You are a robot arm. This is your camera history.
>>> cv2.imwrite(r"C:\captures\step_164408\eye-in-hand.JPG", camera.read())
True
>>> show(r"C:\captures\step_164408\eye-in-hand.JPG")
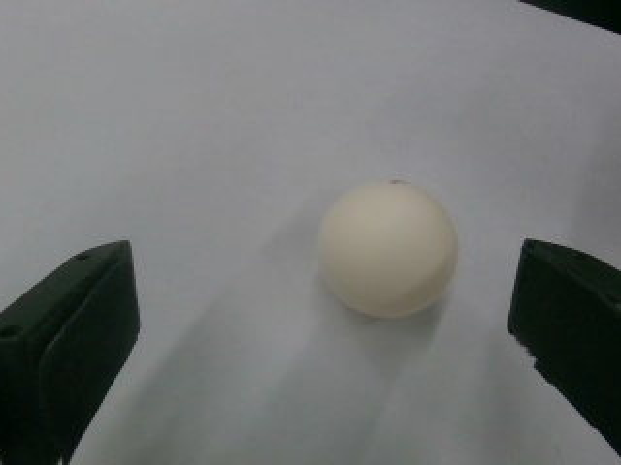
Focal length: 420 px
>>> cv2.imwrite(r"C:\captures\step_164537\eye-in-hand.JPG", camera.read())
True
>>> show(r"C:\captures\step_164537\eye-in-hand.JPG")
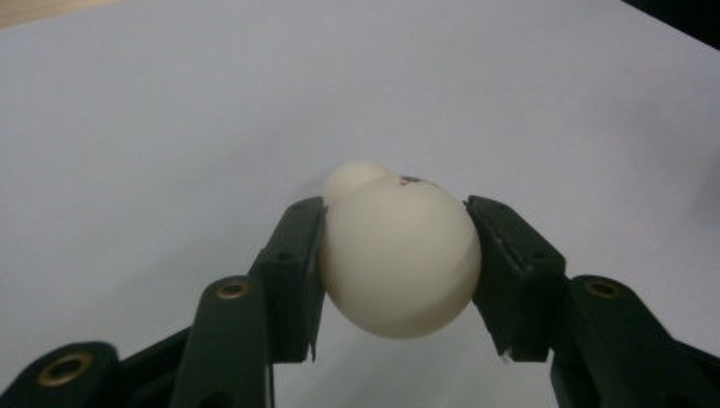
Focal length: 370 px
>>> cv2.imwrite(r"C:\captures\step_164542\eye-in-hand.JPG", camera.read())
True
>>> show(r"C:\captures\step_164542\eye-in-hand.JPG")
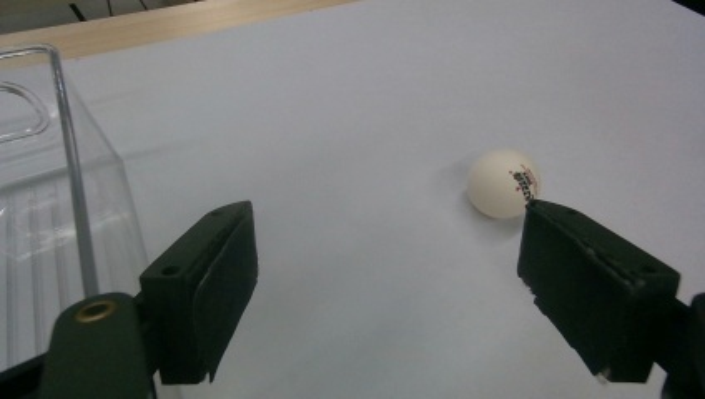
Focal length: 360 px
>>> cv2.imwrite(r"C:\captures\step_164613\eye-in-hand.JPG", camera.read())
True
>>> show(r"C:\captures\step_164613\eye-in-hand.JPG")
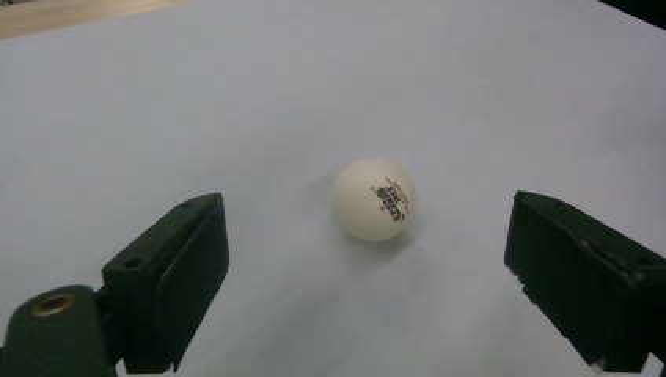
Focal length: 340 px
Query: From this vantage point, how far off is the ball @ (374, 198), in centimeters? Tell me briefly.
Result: That's 14.5 centimeters.
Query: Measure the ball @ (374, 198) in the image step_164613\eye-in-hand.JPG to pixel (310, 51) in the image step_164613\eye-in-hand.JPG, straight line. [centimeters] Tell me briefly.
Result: I'd say 17.0 centimeters.
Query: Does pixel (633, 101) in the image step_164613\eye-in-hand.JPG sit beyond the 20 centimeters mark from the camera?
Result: Yes
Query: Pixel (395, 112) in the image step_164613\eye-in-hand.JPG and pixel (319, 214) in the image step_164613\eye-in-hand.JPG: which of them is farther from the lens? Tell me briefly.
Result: Looks like pixel (395, 112) in the image step_164613\eye-in-hand.JPG.
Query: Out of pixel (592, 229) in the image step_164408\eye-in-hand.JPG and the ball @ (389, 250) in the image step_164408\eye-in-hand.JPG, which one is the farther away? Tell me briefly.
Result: It would be pixel (592, 229) in the image step_164408\eye-in-hand.JPG.
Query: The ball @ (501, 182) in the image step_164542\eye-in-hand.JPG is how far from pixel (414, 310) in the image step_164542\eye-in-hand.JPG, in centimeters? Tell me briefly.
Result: Roughly 8.1 centimeters in a straight line.
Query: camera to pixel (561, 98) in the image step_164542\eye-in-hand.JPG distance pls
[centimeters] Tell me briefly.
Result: Roughly 29.3 centimeters from the viewpoint.
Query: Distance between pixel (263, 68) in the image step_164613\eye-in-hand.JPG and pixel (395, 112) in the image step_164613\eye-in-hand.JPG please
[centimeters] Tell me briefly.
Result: About 10.1 centimeters apart.
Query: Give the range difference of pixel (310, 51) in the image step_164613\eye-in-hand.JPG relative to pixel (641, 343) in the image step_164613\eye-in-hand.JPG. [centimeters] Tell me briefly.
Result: Around 21.4 centimeters deeper.
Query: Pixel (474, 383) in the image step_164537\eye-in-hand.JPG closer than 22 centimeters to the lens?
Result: Yes
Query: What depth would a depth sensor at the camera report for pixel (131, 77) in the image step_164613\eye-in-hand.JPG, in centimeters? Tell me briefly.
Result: Estimated at 22.9 centimeters.
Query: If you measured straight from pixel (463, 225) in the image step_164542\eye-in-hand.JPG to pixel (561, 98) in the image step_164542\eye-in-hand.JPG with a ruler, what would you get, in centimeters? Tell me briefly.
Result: Roughly 16.5 centimeters in a straight line.
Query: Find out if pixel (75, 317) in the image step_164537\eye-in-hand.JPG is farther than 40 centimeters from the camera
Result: No
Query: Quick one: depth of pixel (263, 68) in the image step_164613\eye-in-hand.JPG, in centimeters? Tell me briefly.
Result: I'd estimate 24.9 centimeters.
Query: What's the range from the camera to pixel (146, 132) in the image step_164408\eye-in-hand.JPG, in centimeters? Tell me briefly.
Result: That's 17.3 centimeters.
